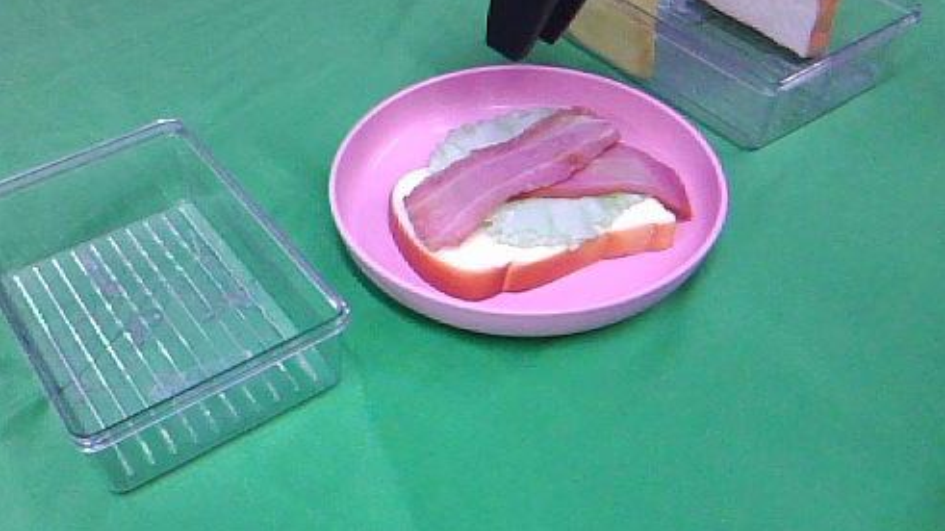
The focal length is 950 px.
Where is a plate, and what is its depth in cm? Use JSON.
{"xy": [395, 137], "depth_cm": 56.5}
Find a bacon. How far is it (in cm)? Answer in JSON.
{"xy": [451, 202], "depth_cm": 50.5}
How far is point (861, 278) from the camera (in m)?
0.496
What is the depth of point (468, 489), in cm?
42.3
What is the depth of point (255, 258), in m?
0.509
